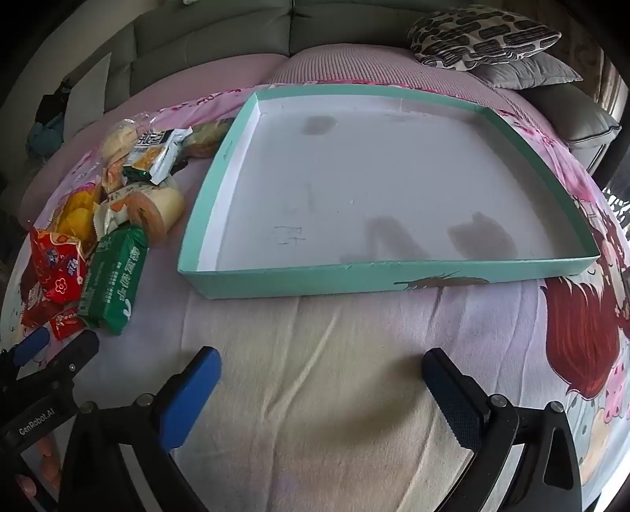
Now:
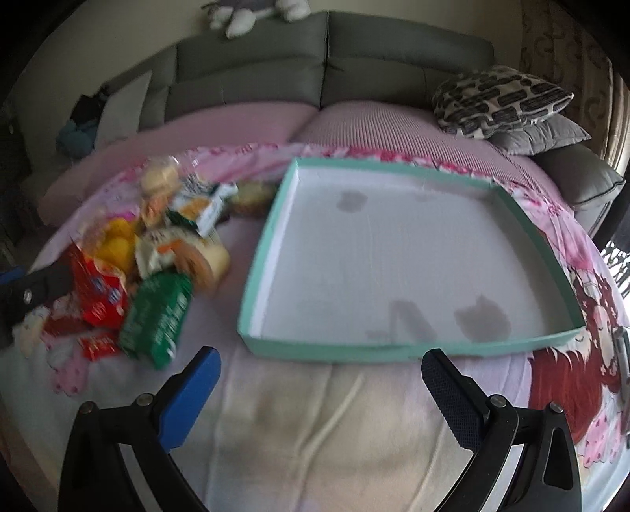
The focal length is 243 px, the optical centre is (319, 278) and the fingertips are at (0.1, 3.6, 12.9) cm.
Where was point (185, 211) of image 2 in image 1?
[139, 163]
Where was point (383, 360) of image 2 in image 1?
[364, 287]
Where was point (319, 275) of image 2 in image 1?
[283, 201]
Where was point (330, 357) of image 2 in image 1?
[295, 284]
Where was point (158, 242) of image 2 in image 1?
[112, 201]
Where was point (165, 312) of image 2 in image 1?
[116, 269]
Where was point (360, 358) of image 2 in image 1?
[334, 284]
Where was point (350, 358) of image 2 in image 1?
[321, 286]
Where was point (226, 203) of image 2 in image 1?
[181, 147]
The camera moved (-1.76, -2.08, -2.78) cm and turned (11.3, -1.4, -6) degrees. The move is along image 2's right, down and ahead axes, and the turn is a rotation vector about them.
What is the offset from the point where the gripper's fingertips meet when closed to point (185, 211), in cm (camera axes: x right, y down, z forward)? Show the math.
In image 1: (139, 163)
Lens distortion: too large to triangulate
Depth by eye ≈ 20.6 cm
Right of the camera ≈ -13.1 cm
Down from the camera ≈ -6.6 cm
From the fingertips = (right, down, depth) - fingertips = (-13.1, -6.6, 20.6) - (0.1, 3.6, 12.9) = (-13.2, -10.2, 7.7) cm
Between the fingers? no
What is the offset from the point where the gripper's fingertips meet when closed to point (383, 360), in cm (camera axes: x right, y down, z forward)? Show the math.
In image 1: (364, 287)
Lens distortion: too large to triangulate
Depth by eye ≈ 13.8 cm
Right of the camera ≈ 3.9 cm
Down from the camera ≈ 5.0 cm
From the fingertips = (right, down, depth) - fingertips = (3.9, 5.0, 13.8) - (0.1, 3.6, 12.9) = (3.8, 1.4, 0.9) cm
Between the fingers? maybe
